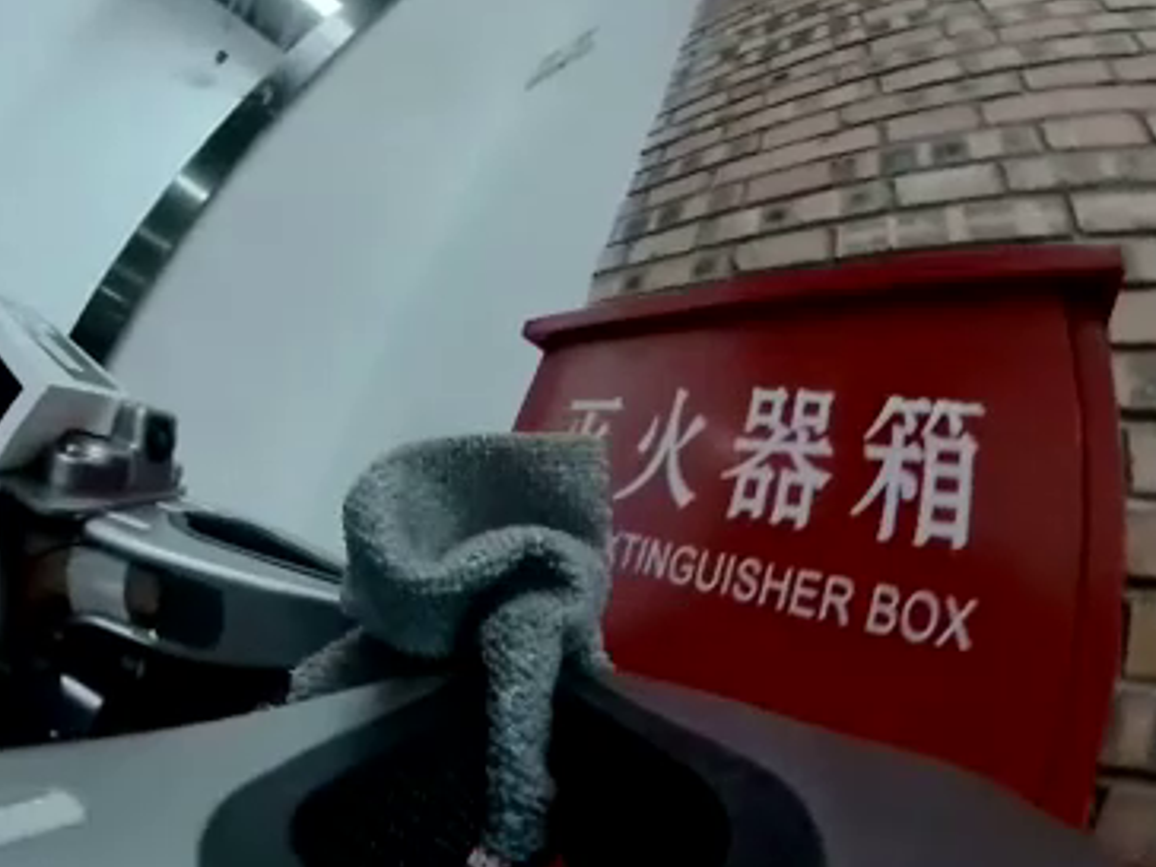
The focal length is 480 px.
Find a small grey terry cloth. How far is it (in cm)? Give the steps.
Location: (477, 541)
Opposite edges: (343, 586), (605, 665)
Size in pixels = sqrt((605 - 343)^2 + (665 - 586)^2) = 274 px
True size: about 6.2 cm
Depth = focal length * true size / size in pixels = 480 * 6.2 / 274 = 10.9 cm
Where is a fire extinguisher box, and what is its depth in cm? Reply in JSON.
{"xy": [871, 468], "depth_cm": 16.8}
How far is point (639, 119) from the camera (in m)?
0.830
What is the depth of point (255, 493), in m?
0.571
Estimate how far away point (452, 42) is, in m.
0.710
